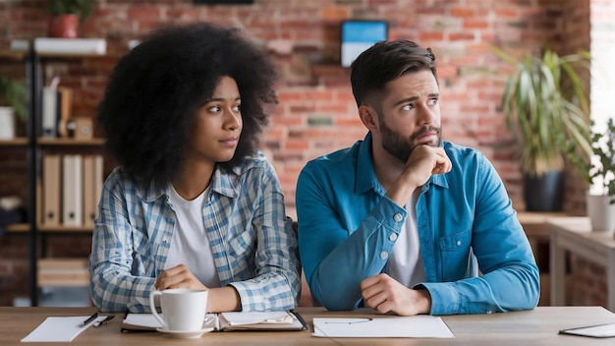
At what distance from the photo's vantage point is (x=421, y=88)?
204 cm

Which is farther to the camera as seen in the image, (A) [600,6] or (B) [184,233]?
(A) [600,6]

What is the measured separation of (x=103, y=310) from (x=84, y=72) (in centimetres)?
319

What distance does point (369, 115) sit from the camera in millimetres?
2170

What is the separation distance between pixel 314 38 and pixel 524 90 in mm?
1249

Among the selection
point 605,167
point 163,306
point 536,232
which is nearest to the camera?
point 163,306

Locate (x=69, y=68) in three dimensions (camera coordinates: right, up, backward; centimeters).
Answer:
(-137, 60, -487)

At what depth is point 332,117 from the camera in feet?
15.9

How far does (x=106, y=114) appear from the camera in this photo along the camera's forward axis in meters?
2.19

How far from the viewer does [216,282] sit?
2.08m

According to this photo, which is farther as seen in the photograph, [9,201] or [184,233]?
[9,201]

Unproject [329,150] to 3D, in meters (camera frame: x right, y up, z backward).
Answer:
(0.13, 0.13, -4.89)

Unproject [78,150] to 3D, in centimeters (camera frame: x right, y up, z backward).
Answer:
(-133, 13, -492)

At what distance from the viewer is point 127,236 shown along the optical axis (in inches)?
81.1

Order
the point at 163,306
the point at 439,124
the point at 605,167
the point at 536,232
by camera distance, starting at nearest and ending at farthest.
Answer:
the point at 163,306 → the point at 439,124 → the point at 605,167 → the point at 536,232

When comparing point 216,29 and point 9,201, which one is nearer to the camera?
point 216,29

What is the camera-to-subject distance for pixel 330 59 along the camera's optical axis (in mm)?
4852

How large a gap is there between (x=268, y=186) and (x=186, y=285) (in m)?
0.42

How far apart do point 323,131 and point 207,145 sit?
2.79 m

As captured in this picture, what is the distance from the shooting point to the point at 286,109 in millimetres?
4871

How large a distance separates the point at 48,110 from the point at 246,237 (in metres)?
2.88

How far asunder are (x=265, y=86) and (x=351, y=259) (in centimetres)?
61

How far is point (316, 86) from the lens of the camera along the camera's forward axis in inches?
192
